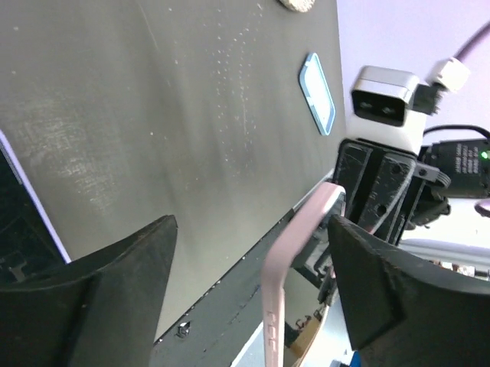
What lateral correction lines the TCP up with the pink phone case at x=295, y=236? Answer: Close to 2.1 cm to the right.
